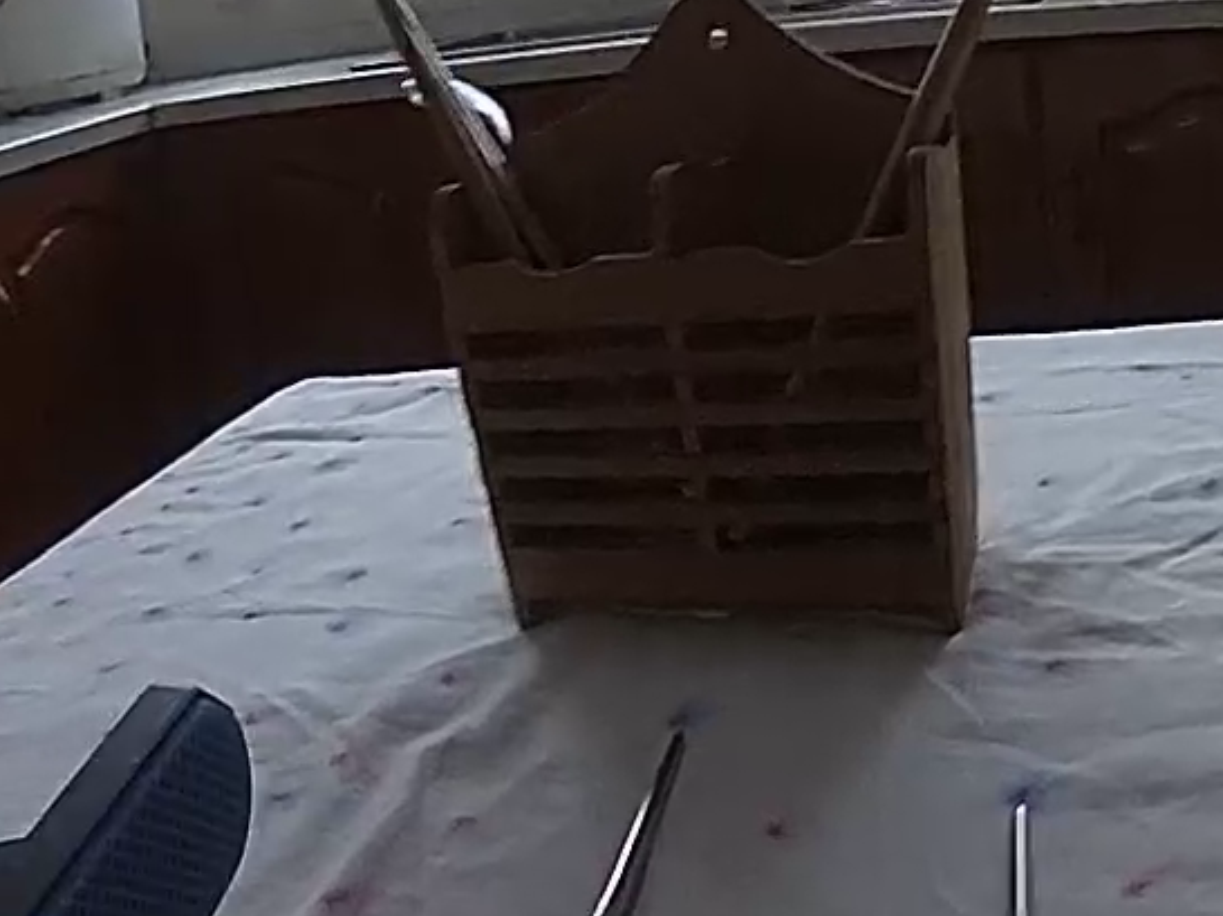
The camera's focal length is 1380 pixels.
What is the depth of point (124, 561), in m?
0.42
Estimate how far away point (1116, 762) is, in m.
0.27
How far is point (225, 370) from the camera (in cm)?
137.9
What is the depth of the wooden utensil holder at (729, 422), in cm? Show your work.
Actual size ≈ 12.7 cm
Edge pixels: (474, 426), (969, 385)
Size in the image = √((969 - 474)² + (426 - 385)²) = 497 px
Depth = focal length · actual size / size in the image = 1380 · 12.7 / 497 = 35.3 cm
